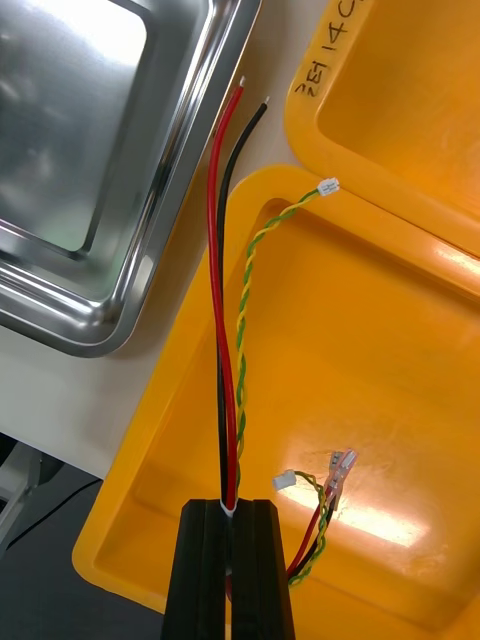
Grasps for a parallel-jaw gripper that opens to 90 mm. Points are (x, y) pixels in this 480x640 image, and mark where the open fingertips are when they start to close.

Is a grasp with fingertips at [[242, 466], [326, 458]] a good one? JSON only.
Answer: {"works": true}

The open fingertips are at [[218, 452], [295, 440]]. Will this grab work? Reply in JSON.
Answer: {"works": false, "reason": "slips"}

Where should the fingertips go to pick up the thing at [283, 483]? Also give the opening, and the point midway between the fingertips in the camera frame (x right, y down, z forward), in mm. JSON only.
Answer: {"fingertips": [[253, 452], [313, 474]], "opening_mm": 49, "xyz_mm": [40, 109, 299]}

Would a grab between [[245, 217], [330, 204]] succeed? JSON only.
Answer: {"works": false, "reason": "slips"}

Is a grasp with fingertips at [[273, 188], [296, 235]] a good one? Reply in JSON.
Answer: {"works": true}

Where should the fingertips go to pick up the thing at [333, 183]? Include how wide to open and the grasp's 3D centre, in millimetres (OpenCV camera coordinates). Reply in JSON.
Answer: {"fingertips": [[264, 166], [320, 245]], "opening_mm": 44, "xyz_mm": [28, -51, 178]}

